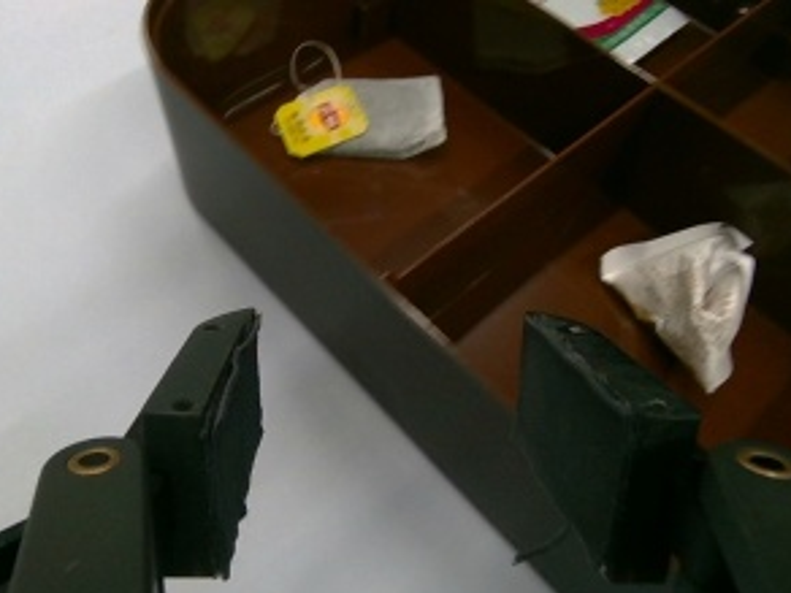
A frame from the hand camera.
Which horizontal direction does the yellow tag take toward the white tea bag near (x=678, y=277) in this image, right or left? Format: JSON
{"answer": "right"}

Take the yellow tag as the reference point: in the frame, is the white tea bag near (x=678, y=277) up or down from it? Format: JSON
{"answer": "down"}

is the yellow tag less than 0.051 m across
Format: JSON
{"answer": true}

